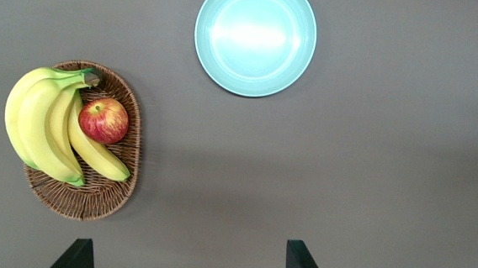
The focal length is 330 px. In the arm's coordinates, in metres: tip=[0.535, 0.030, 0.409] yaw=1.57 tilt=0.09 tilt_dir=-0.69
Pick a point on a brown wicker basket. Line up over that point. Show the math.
Brown wicker basket: pixel (120, 189)
Going straight down, the gripper lands at: (218, 122)
Gap right in the image ≈ -0.175 m
Gap up in the image ≈ -0.115 m
Image right, in the arm's axes = (cos(yaw), sin(yaw)) = (cos(1.57), sin(1.57)) = (0.001, 1.000)
Image up, in the arm's axes = (-sin(yaw), cos(yaw)) = (-1.000, 0.001)
Move = gap right × image right + gap up × image up = -0.175 × (0.001, 1.000) + (-0.115) × (-1.000, 0.001) = (0.115, -0.175) m
Target = tip + move = (0.535, 0.030) + (0.115, -0.175) = (0.650, -0.145) m
Distance to move = √(0.115² + (-0.175)²) = 0.209 m
Lined up to begin with (within 0.02 m)? 0.209 ≥ 0.02, so no
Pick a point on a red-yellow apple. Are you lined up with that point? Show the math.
Red-yellow apple: pixel (103, 121)
Going straight down, the gripper lands at: (218, 122)
Gap right in the image ≈ -0.178 m
Gap up in the image ≈ 0.015 m
Image right, in the arm's axes = (cos(yaw), sin(yaw)) = (cos(1.57), sin(1.57)) = (0.001, 1.000)
Image up, in the arm's axes = (-sin(yaw), cos(yaw)) = (-1.000, 0.001)
Move = gap right × image right + gap up × image up = -0.178 × (0.001, 1.000) + 0.015 × (-1.000, 0.001) = (-0.015, -0.178) m
Target = tip + move = (0.535, 0.030) + (-0.015, -0.178) = (0.520, -0.148) m
Distance to move = √((-0.015)² + (-0.178)²) = 0.179 m
Lined up (within 0.02 m)? 0.179 ≥ 0.02, so no
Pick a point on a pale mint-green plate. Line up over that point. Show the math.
Pale mint-green plate: pixel (257, 33)
Going straight down, the gripper lands at: (218, 122)
Gap right in the image ≈ 0.066 m
Gap up in the image ≈ 0.152 m
Image right, in the arm's axes = (cos(yaw), sin(yaw)) = (cos(1.57), sin(1.57)) = (0.001, 1.000)
Image up, in the arm's axes = (-sin(yaw), cos(yaw)) = (-1.000, 0.001)
Move = gap right × image right + gap up × image up = 0.066 × (0.001, 1.000) + 0.152 × (-1.000, 0.001) = (-0.152, 0.066) m
Target = tip + move = (0.535, 0.030) + (-0.152, 0.066) = (0.383, 0.096) m
Distance to move = √((-0.152)² + 0.066²) = 0.166 m
Lined up to begin with (within 0.02 m)? 0.166 ≥ 0.02, so no
